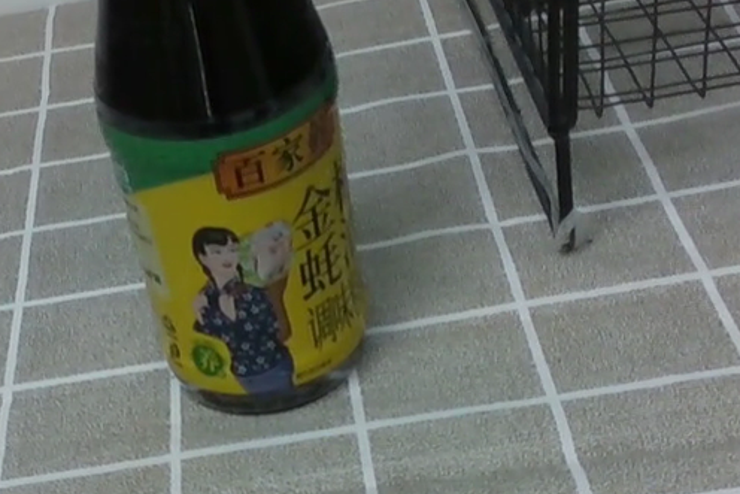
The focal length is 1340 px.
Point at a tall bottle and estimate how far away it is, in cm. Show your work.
Position in the image: (218, 114)
Edge pixels: (111, 157), (339, 127)
Apparent size = √((339 − 111)² + (157 − 127)²) = 230 px
True size ≈ 5.2 cm
Distance = focal length × true size ÷ apparent size = 1340 × 5.2 ÷ 230 = 30.3 cm
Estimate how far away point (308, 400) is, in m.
0.348
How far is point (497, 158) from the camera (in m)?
0.418
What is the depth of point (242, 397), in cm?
34.4
